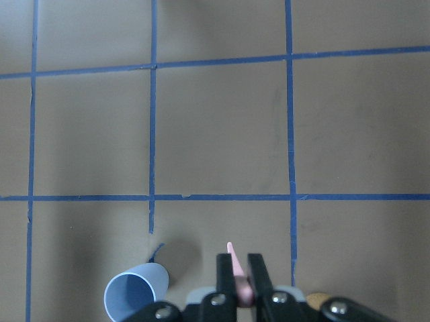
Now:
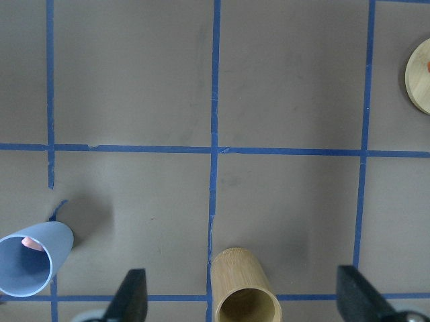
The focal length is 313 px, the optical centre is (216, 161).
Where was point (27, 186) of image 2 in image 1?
[131, 231]
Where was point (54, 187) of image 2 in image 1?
[154, 232]
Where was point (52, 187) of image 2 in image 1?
[151, 232]
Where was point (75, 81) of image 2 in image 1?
[172, 142]
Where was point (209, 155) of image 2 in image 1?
[288, 202]
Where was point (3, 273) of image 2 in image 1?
[116, 307]
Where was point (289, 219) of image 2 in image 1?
[372, 264]
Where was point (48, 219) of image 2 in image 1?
[147, 261]
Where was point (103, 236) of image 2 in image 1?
[194, 277]
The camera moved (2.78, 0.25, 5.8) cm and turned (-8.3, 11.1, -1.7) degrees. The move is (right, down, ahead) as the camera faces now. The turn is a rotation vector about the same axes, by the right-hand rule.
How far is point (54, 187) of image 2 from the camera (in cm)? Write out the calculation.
Match in image 1: (154, 232)
Lens distortion: small
With the camera's turn undone = (154, 232) rotated by (8.3, -11.1, 1.7) degrees = (88, 185)
Parallax in x = 88 - 54 = 34 px
Pixels from centre = 88 - 216 = -128 px
Depth = (focal length × move right - pixels from centre × move ahead) / parallax = (313 × 2.78 - (-128) × 5.8) / 34 = (870.14 - (-742.4)) / 34 = 1612.54 / 34 = 47.4 cm
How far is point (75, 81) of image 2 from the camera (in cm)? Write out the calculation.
Match in image 1: (172, 142)
Lens distortion: small
With the camera's turn undone = (172, 142) rotated by (8.3, -11.1, 1.7) degrees = (107, 91)
Parallax in x = 107 - 75 = 32 px
Pixels from centre = 107 - 216 = -109 px
Depth = (focal length × move right - pixels from centre × move ahead) / parallax = (313 × 2.78 - (-109) × 5.8) / 32 = (870.14 - (-632.2)) / 32 = 1502.34 / 32 = 46.9 cm
